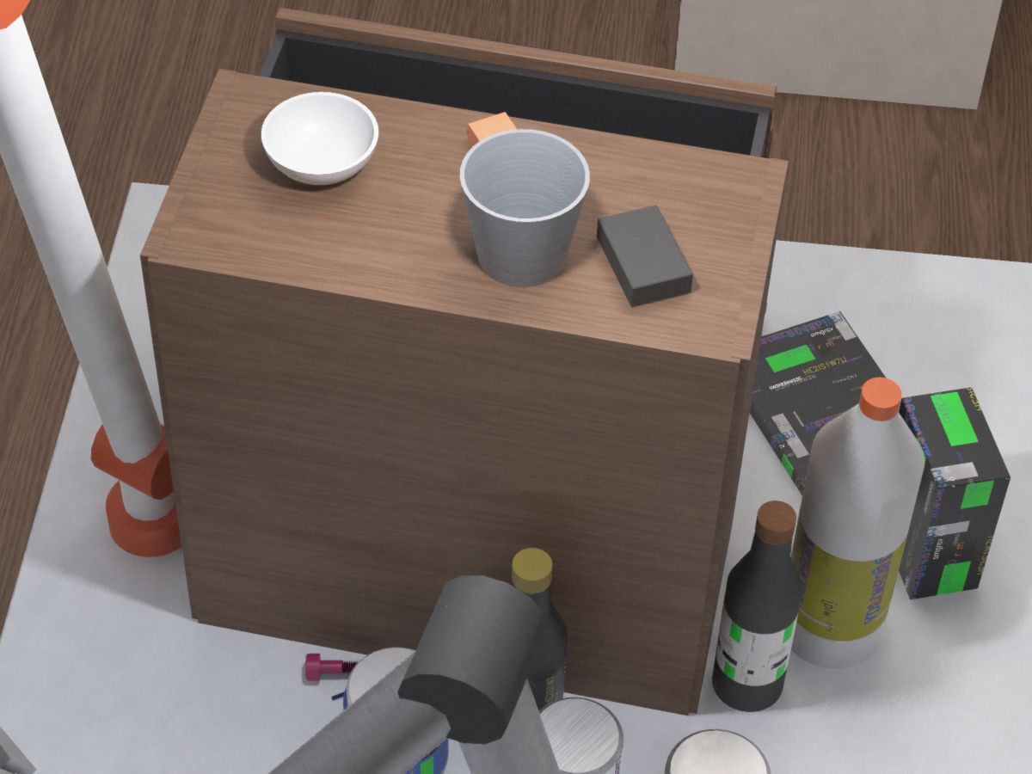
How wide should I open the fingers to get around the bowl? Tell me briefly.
roughly 0.08 metres
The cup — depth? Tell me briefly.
1.69 metres from the camera.
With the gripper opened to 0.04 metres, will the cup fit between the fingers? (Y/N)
N
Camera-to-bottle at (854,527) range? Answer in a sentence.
Its depth is about 1.86 metres.
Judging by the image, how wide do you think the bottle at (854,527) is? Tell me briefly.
Roughly 0.09 metres.
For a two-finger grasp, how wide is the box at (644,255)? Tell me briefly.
0.05 metres wide.
